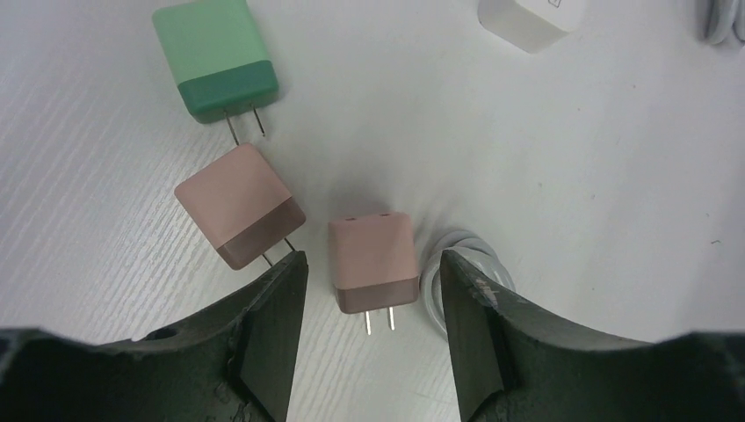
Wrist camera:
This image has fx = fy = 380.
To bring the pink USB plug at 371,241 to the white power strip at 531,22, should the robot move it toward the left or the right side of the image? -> right
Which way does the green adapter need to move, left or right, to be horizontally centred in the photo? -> right
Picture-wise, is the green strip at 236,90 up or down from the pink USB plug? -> up
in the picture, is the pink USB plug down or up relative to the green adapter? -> down
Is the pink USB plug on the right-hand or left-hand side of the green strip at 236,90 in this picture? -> right
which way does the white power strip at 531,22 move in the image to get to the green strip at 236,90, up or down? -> down
